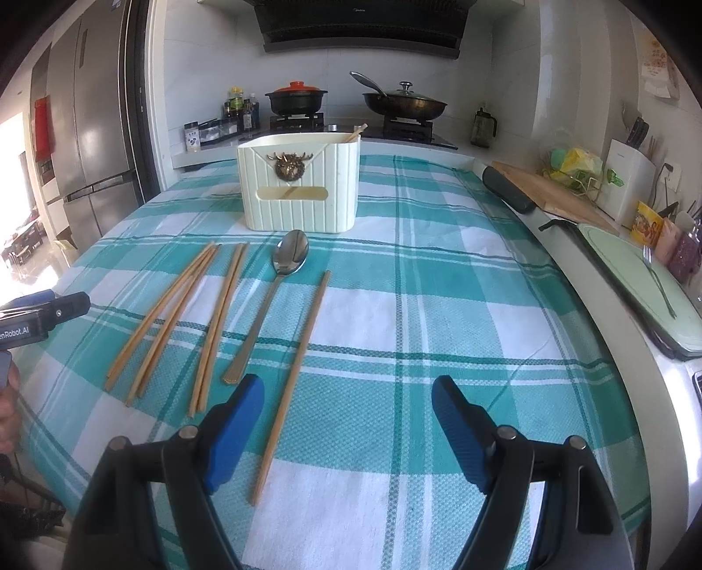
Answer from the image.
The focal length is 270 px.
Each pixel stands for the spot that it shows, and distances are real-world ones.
The vector from the spot at pixel (x=273, y=129) to the spot at pixel (x=487, y=234) has a length of 0.92 m.
Looking through the camera, the spot at pixel (x=420, y=174) is about 0.62 m away.
The camera's distance to the spot at pixel (x=216, y=424) comes out to 0.07 m.
The camera is separated from the spot at pixel (x=467, y=468) by 0.07 m.
Between the spot at pixel (x=142, y=328) and the spot at pixel (x=273, y=129), the one closer to the camera is the spot at pixel (x=142, y=328).
The spot at pixel (x=535, y=309) sits 0.25 m from the camera.
From the viewpoint of this photo, the spot at pixel (x=487, y=234) is 0.38 m away.
